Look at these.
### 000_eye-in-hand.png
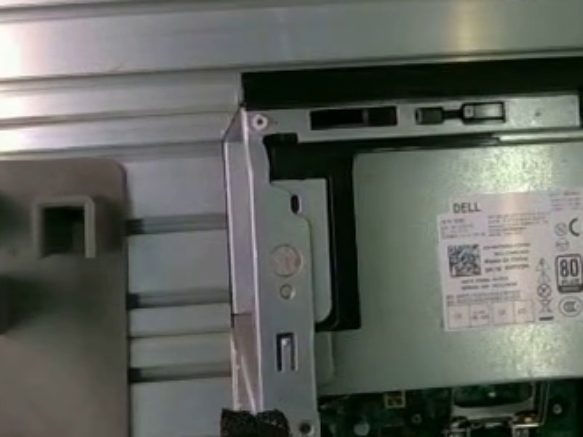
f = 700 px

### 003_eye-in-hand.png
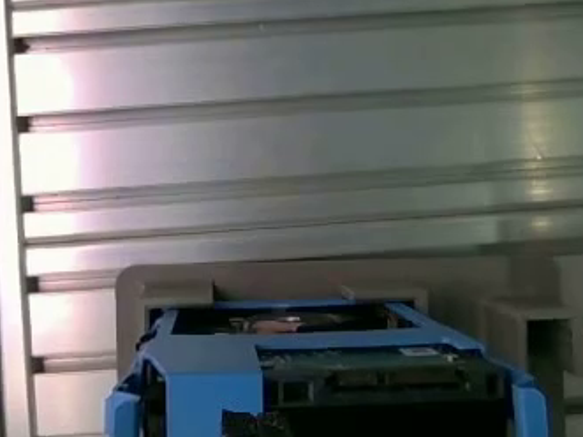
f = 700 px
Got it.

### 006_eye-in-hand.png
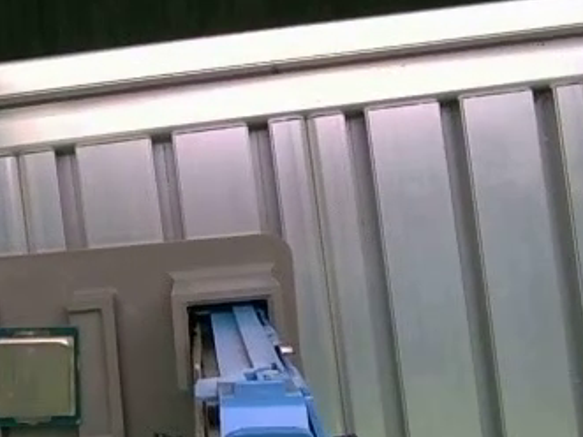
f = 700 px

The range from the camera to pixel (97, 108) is 27 centimeters.
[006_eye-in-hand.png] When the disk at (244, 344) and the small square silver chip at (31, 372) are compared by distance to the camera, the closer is the disk.
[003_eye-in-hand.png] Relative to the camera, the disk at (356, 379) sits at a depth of 20 centimeters.
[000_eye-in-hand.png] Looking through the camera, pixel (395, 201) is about 22 centimeters away.
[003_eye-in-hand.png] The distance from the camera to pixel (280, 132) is 35 centimeters.
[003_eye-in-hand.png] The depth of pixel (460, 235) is 36 centimeters.
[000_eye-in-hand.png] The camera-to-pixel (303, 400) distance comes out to 21 centimeters.
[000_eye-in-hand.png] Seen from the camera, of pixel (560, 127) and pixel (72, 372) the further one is pixel (72, 372).
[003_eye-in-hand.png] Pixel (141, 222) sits 34 centimeters from the camera.
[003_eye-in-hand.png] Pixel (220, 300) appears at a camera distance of 34 centimeters.
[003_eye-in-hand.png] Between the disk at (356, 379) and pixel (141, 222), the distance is 17 centimeters.
